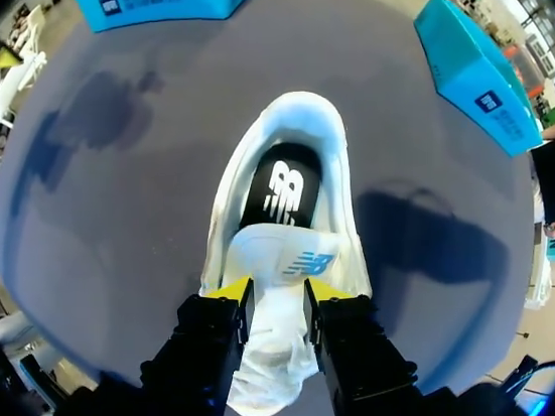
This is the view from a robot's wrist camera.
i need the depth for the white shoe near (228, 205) About 127 mm.
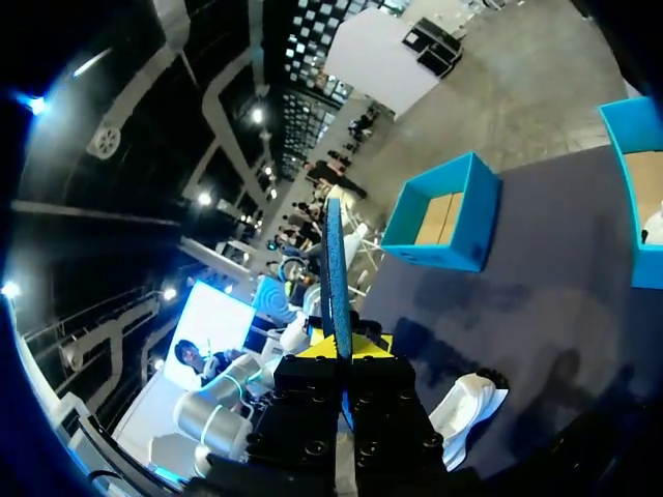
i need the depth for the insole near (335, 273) About 99 mm.
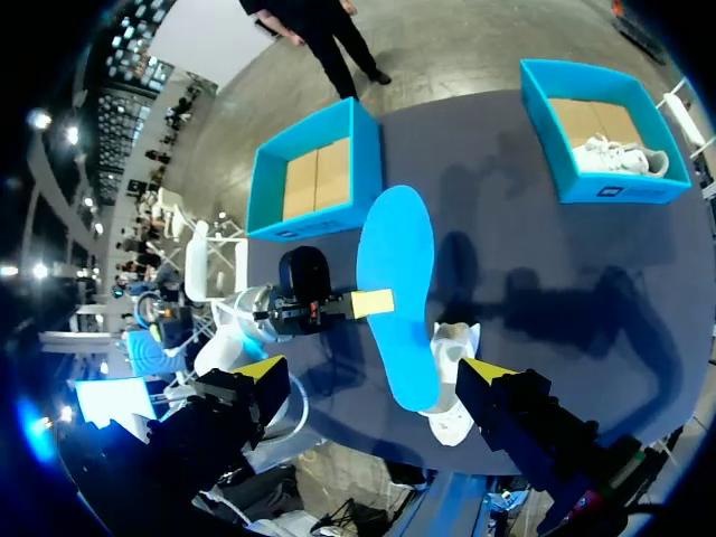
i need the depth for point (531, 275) About 392 mm.
